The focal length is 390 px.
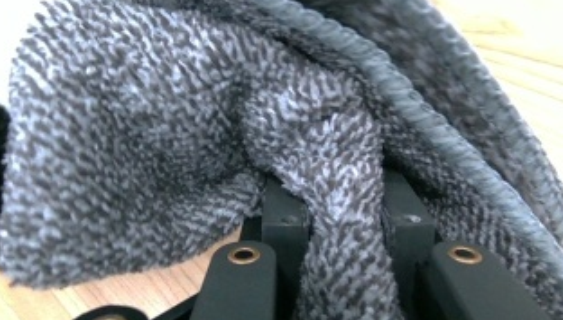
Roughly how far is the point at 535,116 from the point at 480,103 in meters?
0.085

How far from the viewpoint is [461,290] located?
0.060 metres

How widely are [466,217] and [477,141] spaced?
0.056 ft

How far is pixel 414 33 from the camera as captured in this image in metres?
0.075

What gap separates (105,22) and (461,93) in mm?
70

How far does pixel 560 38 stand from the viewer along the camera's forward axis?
0.497 feet

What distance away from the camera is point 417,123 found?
0.079 metres

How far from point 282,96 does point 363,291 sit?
0.042 metres

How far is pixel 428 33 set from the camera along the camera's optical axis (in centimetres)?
7.4

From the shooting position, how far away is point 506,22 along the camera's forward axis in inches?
6.38

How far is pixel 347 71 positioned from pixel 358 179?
2.2 cm

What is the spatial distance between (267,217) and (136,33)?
4.3cm

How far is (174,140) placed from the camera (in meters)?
0.081

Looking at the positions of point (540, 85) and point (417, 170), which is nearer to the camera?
point (417, 170)

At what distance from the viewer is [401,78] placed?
0.079m

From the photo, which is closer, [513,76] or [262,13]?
[262,13]

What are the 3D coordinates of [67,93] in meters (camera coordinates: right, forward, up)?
(-0.038, 0.071, 0.012)

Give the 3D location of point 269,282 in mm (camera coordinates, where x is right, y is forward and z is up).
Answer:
(-2, 64, -20)

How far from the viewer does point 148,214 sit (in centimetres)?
8.4

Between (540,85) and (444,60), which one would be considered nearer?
(444,60)

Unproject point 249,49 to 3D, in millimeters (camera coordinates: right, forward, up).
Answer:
(-6, 80, 22)
